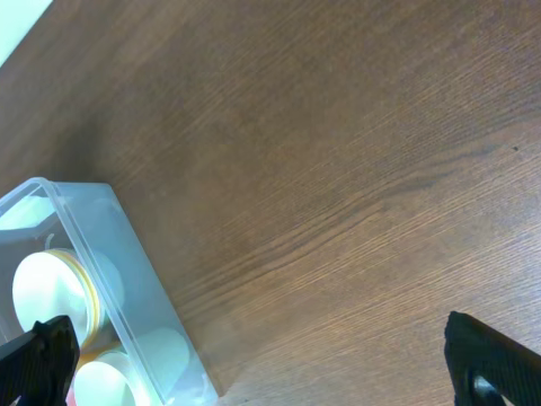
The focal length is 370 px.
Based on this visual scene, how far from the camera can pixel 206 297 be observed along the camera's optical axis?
1.346ft

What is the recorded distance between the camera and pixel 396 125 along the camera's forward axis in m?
0.327

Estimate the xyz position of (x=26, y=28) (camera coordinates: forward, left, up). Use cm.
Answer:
(45.6, 31.8, 22.7)

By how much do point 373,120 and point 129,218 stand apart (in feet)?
0.976

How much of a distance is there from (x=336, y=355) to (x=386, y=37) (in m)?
0.302

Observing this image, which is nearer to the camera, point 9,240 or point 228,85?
point 228,85

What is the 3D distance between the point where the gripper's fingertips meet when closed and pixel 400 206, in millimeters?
269

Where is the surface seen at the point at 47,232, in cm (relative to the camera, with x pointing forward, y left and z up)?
(47.4, 29.9, -4.0)

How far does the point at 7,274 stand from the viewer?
1.425 feet

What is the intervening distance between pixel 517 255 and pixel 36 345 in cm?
34.4

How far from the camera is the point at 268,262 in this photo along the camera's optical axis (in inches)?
15.00

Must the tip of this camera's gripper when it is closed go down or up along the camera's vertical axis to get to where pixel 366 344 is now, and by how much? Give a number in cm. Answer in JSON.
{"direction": "down", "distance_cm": 10.2}

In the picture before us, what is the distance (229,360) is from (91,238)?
20.1 centimetres

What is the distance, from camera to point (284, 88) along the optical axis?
356mm

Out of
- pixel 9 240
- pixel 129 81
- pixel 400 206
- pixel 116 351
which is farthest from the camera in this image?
pixel 9 240

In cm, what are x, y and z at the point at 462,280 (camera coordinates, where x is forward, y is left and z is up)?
(32.3, -16.6, -6.7)

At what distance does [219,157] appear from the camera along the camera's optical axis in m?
0.387

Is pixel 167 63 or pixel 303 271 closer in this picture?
pixel 303 271

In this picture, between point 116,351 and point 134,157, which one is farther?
point 134,157

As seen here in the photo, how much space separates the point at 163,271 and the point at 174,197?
8.9 centimetres

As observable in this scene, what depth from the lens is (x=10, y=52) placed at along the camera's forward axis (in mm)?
473

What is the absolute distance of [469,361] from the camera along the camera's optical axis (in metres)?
0.086

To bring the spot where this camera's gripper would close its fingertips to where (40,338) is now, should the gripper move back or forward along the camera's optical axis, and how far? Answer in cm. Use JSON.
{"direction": "back", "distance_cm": 1.7}

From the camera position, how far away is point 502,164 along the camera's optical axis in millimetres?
305

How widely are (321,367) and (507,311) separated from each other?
176 mm

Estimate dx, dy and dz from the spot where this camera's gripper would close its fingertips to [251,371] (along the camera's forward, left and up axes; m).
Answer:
(0.307, 0.016, -0.151)

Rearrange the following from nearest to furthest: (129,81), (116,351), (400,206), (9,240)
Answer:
(400,206)
(116,351)
(129,81)
(9,240)
